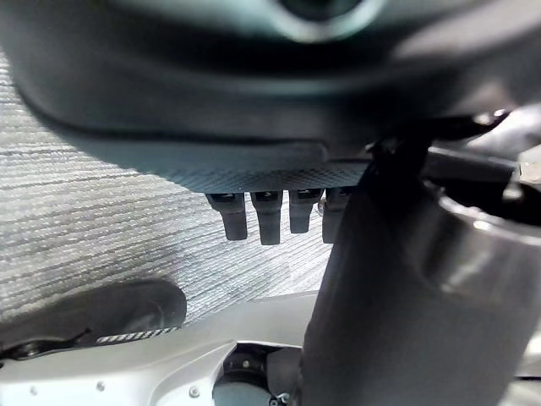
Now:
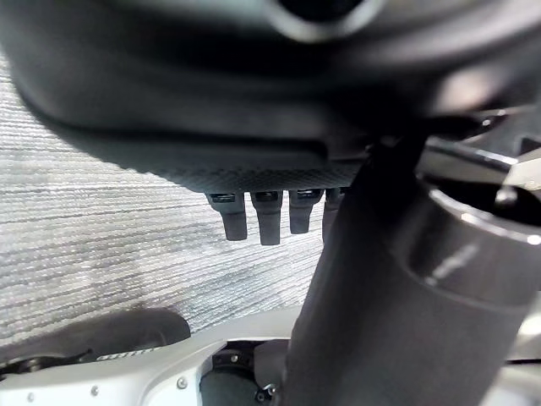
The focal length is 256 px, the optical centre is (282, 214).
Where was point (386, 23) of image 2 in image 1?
on the gripper
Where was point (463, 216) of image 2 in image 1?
moved
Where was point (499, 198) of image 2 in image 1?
moved
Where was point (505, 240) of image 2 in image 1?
moved
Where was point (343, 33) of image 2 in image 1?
on the gripper
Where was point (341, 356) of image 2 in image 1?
on the gripper
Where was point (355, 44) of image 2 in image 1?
on the gripper
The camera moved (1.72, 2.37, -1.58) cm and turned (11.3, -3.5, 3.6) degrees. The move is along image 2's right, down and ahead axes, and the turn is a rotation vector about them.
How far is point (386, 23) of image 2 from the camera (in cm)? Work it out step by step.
In image 1: it moves with the camera, so can't triangulate
Depth ≈ 3.8 cm
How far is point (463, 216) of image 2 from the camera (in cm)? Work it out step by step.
In image 1: it moved, so can't triangulate
Depth ≈ 5.1 cm
